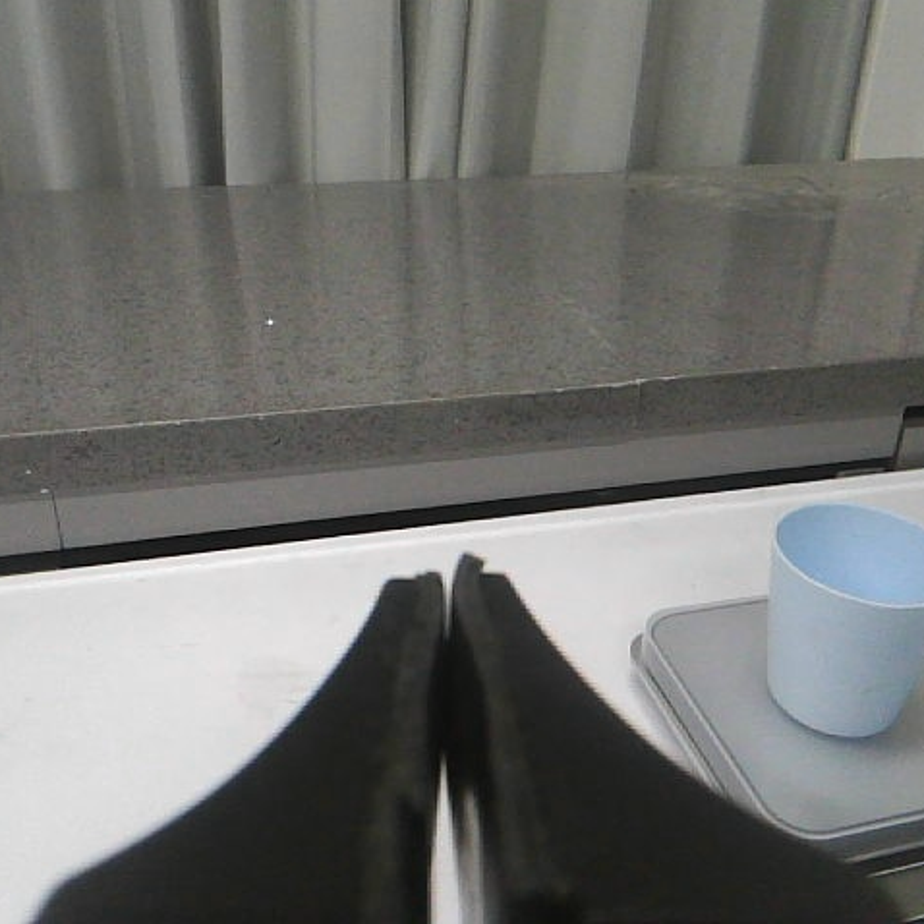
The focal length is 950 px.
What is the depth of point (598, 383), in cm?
61.5
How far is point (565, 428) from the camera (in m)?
0.623
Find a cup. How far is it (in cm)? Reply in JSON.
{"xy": [878, 584], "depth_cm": 42.4}
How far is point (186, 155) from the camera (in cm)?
109.9
